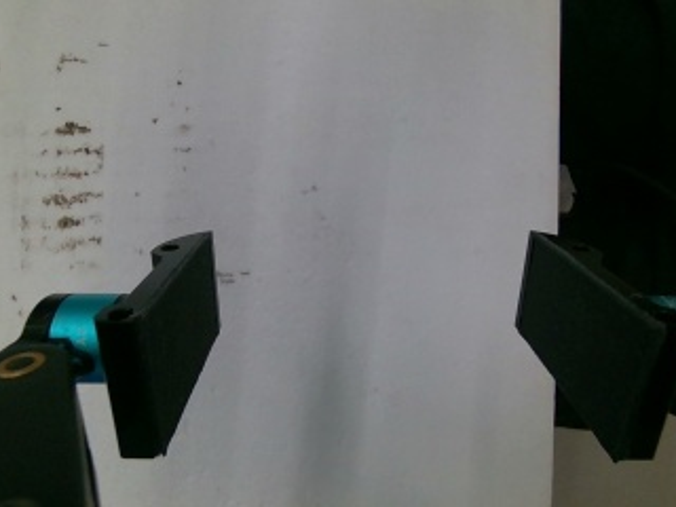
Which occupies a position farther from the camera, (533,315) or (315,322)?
(315,322)

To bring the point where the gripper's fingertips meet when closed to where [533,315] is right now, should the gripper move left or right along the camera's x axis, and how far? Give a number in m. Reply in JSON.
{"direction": "right", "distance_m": 0.041}

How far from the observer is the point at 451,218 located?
22.6cm

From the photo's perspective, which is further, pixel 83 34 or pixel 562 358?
pixel 83 34

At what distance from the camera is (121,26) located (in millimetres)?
220

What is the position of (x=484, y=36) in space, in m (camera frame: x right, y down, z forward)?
(0.072, -0.107, 0.226)

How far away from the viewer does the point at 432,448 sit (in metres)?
0.225

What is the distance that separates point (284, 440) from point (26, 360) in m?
0.171

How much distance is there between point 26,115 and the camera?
218mm

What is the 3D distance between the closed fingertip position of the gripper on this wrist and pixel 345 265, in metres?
0.110

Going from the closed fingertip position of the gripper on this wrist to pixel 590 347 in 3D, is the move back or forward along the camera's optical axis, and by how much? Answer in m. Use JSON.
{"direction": "back", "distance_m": 0.027}

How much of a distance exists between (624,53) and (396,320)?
0.285 m

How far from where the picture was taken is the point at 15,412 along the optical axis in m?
0.060

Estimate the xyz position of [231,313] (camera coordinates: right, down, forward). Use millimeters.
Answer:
(-52, 29, 222)

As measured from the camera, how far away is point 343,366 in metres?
0.224

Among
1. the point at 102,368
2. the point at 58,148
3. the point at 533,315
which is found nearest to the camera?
the point at 102,368

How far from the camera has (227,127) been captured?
22.2cm

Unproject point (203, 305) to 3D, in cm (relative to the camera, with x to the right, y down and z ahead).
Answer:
(-3.2, 1.2, 10.9)

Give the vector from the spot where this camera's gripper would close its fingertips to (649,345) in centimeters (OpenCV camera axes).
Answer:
(4.2, 0.7, -4.0)

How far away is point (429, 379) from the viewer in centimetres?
22.5

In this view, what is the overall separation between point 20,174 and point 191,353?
18.5cm

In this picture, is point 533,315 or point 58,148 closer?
point 533,315

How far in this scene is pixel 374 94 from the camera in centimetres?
22.4

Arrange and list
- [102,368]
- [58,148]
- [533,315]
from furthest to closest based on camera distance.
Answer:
[58,148], [533,315], [102,368]

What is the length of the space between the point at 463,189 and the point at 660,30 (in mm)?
240

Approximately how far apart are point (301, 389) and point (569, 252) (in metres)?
0.158

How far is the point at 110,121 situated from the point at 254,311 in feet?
0.380
